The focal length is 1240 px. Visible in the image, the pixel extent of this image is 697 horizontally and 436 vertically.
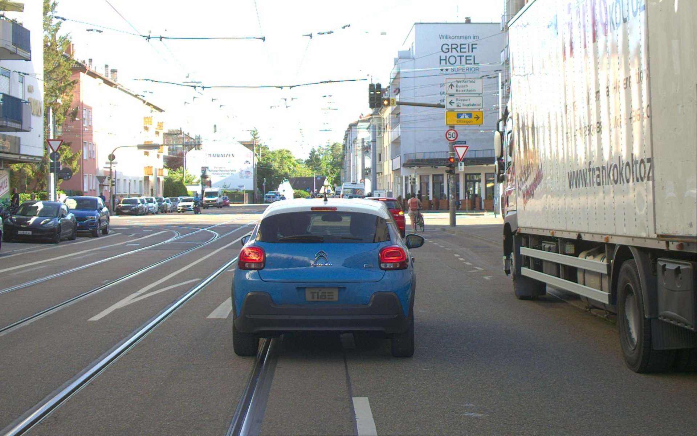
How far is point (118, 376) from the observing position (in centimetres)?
1075

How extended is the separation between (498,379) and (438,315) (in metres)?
5.43

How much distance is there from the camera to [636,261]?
1137cm

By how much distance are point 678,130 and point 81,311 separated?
9.86 metres

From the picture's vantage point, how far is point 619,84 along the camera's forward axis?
11.2 m

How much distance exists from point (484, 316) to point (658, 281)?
5778 millimetres

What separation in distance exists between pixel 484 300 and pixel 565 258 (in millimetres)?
3937

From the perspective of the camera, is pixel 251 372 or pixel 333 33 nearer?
pixel 251 372

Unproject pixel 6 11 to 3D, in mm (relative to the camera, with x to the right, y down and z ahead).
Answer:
(-12202, -7196, 44664)

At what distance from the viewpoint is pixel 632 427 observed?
865cm

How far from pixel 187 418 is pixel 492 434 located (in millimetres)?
2114

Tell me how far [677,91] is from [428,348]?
4410mm

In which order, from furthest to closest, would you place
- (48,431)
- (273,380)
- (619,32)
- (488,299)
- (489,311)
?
(488,299)
(489,311)
(619,32)
(273,380)
(48,431)

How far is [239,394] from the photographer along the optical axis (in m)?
9.70

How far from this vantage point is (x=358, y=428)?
8277mm

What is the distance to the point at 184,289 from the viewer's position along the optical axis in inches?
790

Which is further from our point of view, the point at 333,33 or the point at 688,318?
the point at 333,33

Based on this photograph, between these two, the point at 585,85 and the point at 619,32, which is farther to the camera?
the point at 585,85

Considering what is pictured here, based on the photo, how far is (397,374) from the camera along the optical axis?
10.8 meters

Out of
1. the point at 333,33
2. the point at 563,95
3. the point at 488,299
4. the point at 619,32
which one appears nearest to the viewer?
the point at 619,32

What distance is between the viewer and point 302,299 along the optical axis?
35.5 ft

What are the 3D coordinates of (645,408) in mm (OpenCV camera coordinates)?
(2268, 1469, 9430)

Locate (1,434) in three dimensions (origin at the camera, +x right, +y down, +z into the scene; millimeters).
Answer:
(-2259, 1432, 8143)
